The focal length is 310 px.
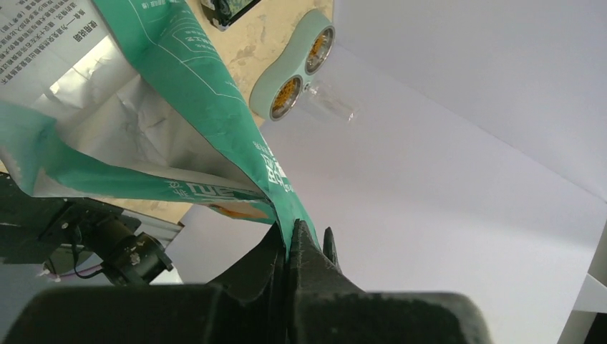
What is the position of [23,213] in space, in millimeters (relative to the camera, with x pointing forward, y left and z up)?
(410, 384, -53)

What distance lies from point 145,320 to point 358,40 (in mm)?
1003

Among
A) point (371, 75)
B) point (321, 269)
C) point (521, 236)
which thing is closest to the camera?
point (321, 269)

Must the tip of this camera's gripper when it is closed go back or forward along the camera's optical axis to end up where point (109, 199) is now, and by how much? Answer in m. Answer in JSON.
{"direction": "forward", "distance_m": 0.397}

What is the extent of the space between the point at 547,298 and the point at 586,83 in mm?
512

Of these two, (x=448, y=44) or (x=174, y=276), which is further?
(x=448, y=44)

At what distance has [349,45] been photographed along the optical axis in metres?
0.97

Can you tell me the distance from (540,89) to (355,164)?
1.528ft

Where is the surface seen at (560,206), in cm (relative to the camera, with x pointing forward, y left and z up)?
(81.9, -67.8, -8.6)

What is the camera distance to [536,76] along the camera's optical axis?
2.175 ft

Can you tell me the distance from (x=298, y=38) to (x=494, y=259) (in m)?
0.75

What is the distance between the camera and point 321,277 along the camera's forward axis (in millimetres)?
81

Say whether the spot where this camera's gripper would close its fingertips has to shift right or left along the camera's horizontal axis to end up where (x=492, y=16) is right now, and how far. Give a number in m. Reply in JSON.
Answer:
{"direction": "right", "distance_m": 0.386}

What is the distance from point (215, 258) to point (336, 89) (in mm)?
610

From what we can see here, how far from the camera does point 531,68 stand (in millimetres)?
656

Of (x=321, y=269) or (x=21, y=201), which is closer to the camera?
(x=321, y=269)

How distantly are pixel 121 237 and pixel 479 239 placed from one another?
83.2 centimetres

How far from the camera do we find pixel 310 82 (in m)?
0.85

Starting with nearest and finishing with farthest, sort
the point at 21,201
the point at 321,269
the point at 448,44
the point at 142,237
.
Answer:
the point at 321,269
the point at 21,201
the point at 142,237
the point at 448,44

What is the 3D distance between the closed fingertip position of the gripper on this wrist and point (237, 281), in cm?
7.2

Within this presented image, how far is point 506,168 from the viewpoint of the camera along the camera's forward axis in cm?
86.0

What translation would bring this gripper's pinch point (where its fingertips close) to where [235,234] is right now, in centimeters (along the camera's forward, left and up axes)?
(69.4, 19.2, -14.0)

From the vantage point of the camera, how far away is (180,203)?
771mm

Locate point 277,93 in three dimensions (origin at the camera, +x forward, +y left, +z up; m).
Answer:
(0.739, 0.074, 0.195)

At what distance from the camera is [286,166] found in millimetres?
892

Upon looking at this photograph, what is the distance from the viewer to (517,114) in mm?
775

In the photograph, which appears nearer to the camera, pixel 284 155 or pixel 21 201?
pixel 21 201
